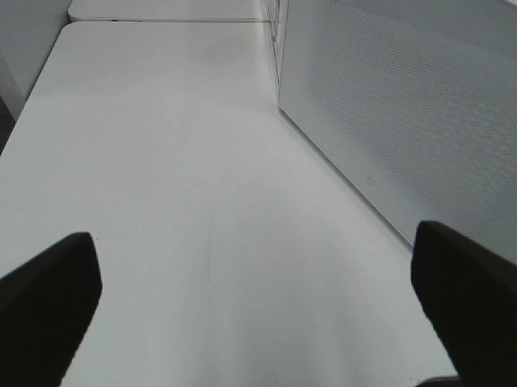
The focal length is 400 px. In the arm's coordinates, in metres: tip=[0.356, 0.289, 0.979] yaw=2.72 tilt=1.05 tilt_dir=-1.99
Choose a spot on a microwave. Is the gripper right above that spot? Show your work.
Microwave: at (399, 86)
Going straight down, the gripper lands: below the picture
Offset right in the picture ≈ 0.126 m
Offset up in the picture ≈ 0.229 m
Picture right, in the arm's axes = (cos(yaw), sin(yaw)) = (cos(2.72), sin(2.72)) = (-0.912, 0.409)
Picture up, in the arm's axes = (-sin(yaw), cos(yaw)) = (-0.409, -0.912)
Move = offset right × picture right + offset up × picture up = 0.126 × (-0.912, 0.409) + 0.229 × (-0.409, -0.912) = (-0.209, -0.157) m
Goal = tip + move = (0.356, 0.289) + (-0.209, -0.157) = (0.147, 0.132) m
Distance to move = √((-0.209)² + (-0.157)²) = 0.261 m
Lined up (within 0.02 m)? 0.261 ≥ 0.02, so no
